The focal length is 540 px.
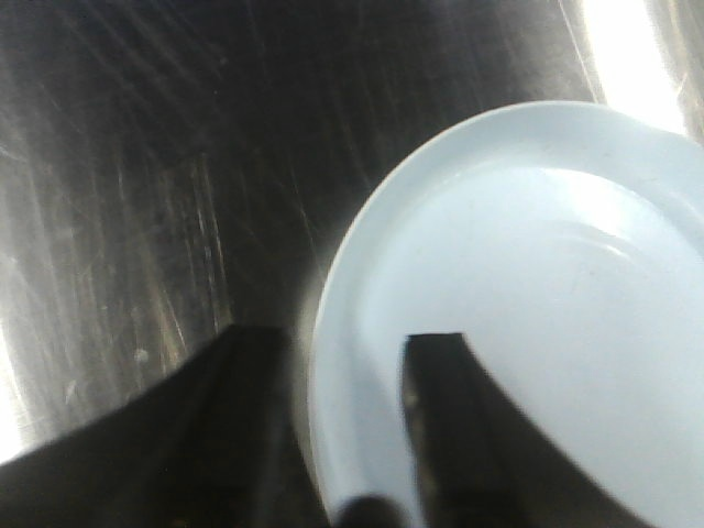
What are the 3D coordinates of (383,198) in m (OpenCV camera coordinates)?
(0.016, -0.013, 0.186)

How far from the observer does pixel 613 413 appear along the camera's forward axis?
190mm

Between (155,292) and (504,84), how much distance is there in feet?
0.501

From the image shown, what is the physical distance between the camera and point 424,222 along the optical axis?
19.4 centimetres

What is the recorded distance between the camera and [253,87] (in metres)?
0.193

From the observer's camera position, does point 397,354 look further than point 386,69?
No

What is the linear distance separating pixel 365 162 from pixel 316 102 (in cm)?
2.8

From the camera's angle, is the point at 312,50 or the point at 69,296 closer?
the point at 69,296

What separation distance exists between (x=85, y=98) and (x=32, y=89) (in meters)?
0.016

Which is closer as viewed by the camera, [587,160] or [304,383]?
[304,383]

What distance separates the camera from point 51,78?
7.06 inches

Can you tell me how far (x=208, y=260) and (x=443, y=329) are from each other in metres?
0.082

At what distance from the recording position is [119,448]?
6.8 centimetres

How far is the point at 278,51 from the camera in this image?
0.647 feet

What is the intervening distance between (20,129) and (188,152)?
0.051m

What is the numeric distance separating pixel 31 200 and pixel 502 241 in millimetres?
159

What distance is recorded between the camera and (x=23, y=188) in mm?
168

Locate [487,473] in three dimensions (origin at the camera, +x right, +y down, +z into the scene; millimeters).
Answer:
(19, 30, 69)

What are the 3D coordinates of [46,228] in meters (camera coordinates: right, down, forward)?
(-0.089, -0.003, 0.167)

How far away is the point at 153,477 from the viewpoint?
63 mm

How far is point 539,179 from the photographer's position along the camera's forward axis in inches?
8.10
